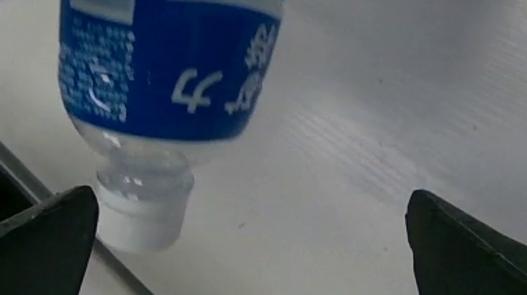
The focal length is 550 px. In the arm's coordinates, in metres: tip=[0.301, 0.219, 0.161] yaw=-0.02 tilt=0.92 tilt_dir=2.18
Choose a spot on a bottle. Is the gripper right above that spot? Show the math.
Bottle: pixel (169, 17)
Going straight down, the gripper lands at: (441, 132)
Error right in the picture: about -0.017 m
Error up in the picture: about 0.050 m
Picture right, in the arm's axes = (cos(yaw), sin(yaw)) = (cos(-0.02), sin(-0.02)) = (1.000, -0.020)
Picture up, in the arm's axes = (-sin(yaw), cos(yaw)) = (0.020, 1.000)
Move = error right * picture right + error up * picture up = -0.017 * (1.000, -0.020) + 0.050 * (0.020, 1.000) = (-0.016, 0.050) m
New position = tip + move = (0.301, 0.219) + (-0.016, 0.050) = (0.285, 0.269) m
Distance to move = sqrt((-0.016)^2 + 0.050^2) = 0.052 m
Lined up (within 0.02 m)? 0.052 >= 0.02, so no
